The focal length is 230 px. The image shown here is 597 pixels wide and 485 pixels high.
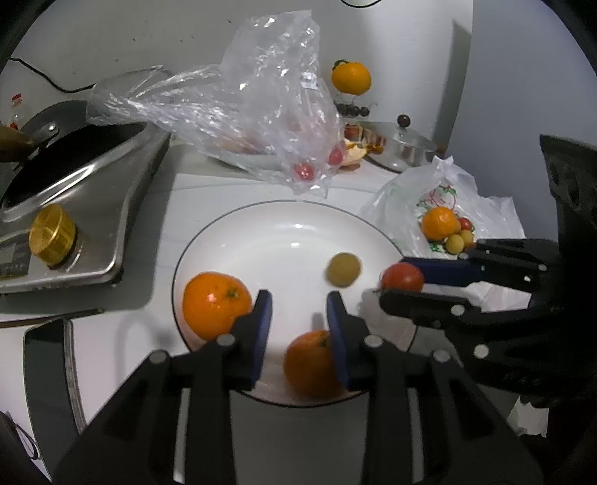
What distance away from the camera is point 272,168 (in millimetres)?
306

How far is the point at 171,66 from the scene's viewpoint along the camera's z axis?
346 millimetres

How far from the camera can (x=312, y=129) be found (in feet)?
0.945

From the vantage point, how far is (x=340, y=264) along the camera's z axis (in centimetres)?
16.0

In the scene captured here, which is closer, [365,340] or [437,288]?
[365,340]

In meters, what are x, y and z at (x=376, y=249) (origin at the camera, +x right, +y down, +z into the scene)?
(0.070, 0.008, 0.193)

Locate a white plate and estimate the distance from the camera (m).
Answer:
[284, 231], 0.216 m

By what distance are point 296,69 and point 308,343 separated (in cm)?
32.5

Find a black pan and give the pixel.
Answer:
(62, 154)

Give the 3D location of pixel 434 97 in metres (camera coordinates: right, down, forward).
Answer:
(0.548, -0.573, 0.655)

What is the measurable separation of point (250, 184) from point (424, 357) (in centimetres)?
28.9

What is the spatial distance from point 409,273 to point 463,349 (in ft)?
0.197

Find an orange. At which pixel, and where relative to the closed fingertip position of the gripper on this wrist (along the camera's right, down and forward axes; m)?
(351, 77), offset (0.124, -0.407, 0.284)

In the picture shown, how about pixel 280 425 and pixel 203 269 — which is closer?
pixel 280 425

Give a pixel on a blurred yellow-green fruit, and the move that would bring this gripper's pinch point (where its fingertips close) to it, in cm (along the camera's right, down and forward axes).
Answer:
(343,269), offset (3.3, -1.4, 2.8)

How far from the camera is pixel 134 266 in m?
0.178

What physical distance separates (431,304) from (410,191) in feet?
0.705

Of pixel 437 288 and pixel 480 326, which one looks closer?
pixel 480 326

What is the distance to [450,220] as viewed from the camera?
0.225 meters

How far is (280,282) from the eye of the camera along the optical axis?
18.0 centimetres

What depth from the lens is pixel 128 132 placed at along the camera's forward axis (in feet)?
0.725

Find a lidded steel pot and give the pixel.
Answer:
(399, 146)

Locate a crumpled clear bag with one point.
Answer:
(261, 112)
